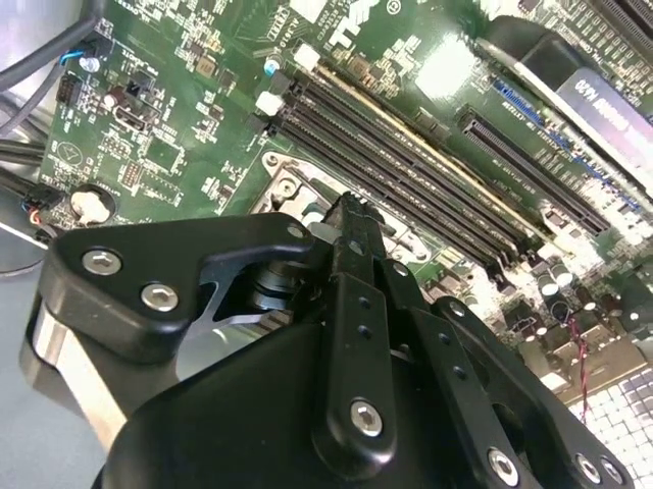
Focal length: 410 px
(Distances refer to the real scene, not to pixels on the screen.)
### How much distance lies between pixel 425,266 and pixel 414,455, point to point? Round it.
6 inches

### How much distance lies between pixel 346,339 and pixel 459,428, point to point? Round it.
1 inch

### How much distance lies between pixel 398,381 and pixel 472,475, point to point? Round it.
1 inch

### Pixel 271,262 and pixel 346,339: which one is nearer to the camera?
pixel 346,339

